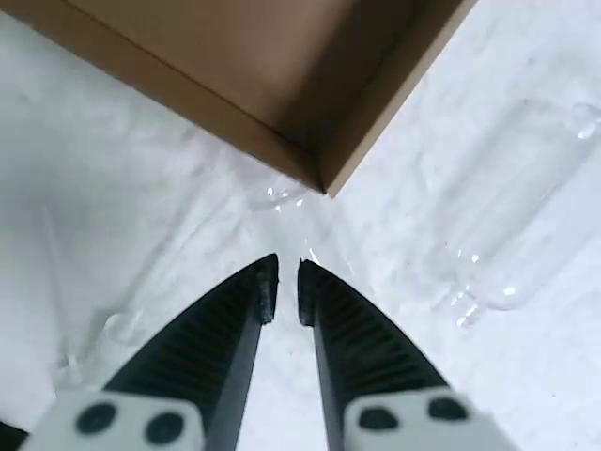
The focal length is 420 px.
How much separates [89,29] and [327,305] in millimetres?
140

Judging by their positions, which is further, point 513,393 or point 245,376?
point 513,393

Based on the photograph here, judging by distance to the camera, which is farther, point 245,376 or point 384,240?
point 384,240

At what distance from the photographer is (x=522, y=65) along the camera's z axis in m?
0.188

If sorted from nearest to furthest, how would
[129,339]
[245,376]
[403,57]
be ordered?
[245,376]
[403,57]
[129,339]

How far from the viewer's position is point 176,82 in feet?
0.566

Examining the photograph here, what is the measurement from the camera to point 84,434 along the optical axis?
0.066 meters

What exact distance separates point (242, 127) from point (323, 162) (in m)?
0.037

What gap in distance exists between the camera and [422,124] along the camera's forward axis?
19.4cm

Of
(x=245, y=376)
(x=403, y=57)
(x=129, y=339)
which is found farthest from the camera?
(x=129, y=339)

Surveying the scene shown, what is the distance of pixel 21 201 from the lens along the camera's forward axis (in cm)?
20.6

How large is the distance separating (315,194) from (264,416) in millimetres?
155

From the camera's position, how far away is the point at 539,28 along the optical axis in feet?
0.601

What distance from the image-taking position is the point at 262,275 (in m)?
0.126

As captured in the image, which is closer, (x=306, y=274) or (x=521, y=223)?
(x=306, y=274)

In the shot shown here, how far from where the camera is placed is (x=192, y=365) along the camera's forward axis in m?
0.090

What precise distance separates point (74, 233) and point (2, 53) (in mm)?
86

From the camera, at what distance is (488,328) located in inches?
9.43

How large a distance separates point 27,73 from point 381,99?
0.154 meters

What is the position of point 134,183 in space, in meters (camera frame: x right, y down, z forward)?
(-0.083, -0.020, 0.203)

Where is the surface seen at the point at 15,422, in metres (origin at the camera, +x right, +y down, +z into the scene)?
(-0.179, 0.120, 0.256)

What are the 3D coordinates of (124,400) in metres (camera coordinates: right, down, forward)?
(-0.032, 0.030, 0.074)

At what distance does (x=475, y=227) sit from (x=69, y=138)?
20.0cm
